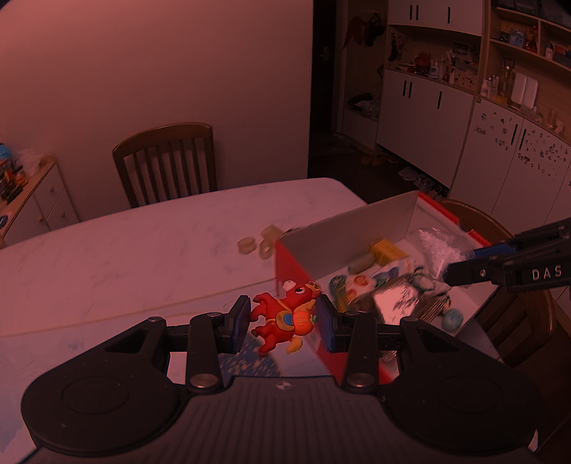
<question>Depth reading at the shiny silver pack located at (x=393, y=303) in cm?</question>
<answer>28.0cm</answer>
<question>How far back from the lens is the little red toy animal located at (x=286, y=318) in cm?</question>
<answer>14.5cm</answer>
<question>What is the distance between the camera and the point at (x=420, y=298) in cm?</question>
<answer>27.5cm</answer>
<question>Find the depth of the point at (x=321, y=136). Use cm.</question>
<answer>293.9cm</answer>
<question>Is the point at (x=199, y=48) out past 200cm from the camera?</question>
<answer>no</answer>
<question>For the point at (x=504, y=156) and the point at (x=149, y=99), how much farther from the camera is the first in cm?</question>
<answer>31.1cm</answer>
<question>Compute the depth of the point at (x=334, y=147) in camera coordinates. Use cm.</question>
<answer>274.0cm</answer>
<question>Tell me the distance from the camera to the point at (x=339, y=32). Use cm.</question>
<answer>227.2cm</answer>
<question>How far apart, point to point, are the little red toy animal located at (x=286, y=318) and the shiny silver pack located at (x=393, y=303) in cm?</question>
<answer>18.6cm</answer>
